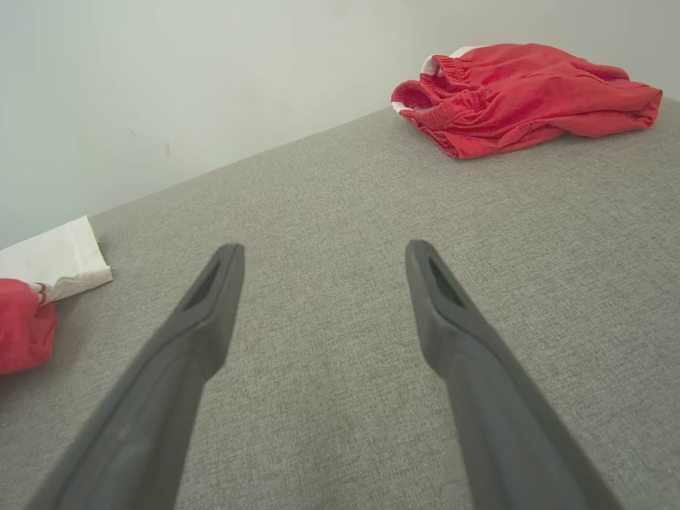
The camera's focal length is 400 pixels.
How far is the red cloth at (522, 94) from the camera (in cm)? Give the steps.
Physical size: about 17.6 cm
Endpoints: (401, 114), (628, 77)
Size in pixels = sqrt((628 - 401)^2 + (114 - 77)^2) = 230 px
Depth = focal length * physical size / size in pixels = 400 * 17.6 / 230 = 30.6 cm
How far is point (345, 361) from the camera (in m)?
0.190
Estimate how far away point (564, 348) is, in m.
0.168
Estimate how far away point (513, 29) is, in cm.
58.5
